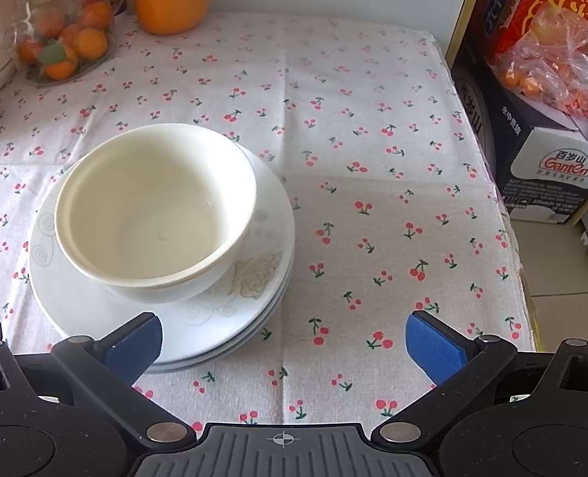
If I'm looking through this camera, how far away is pixel (235, 284) (centimetres)? Roughly is fine.
23 cm
Pixel (122, 106) is how far from the camera (centimetres)? Roughly is fine.
36 cm
Tell me how far it is between pixel (60, 418) and pixel (122, 106). I need it in centimetres. Roughly is fine.
38 cm
